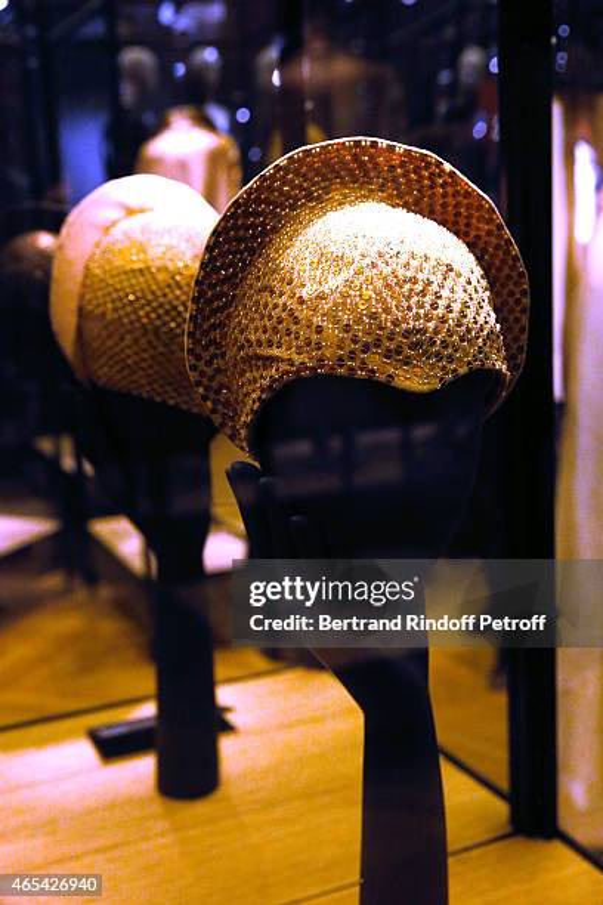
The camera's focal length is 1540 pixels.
Of point (590, 323) and point (435, 361), the camera is closer to point (435, 361).
The z-distance from the camera to the black mannequin head form at (373, 462) is 132cm.
The range from the camera to the cream beaded hat at (130, 287) is 133cm.
Of point (559, 376) and point (467, 317), the lower depth value goes to point (467, 317).
